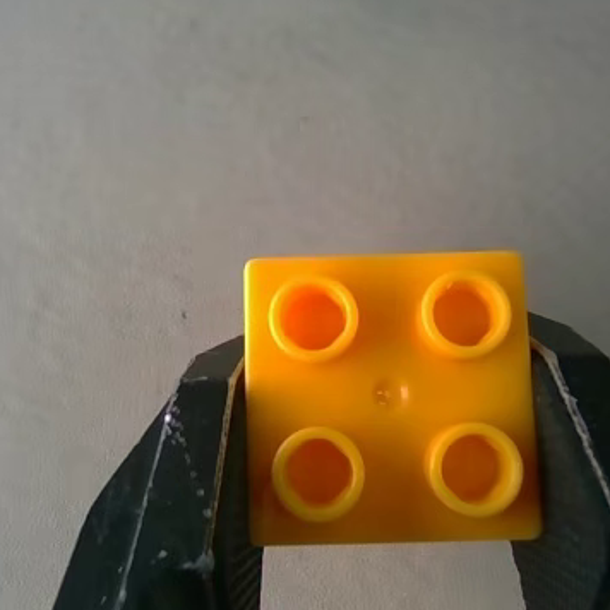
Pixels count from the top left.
Wider than 73 millimeters? I mean the yellow cube @ (393, 436). Write 1 for yes and 0 for no. 0
What's the depth of the yellow cube @ (393, 436) in this frame? Reply in plain English. The z-distance from the camera to the yellow cube @ (393, 436) is 78 millimeters.
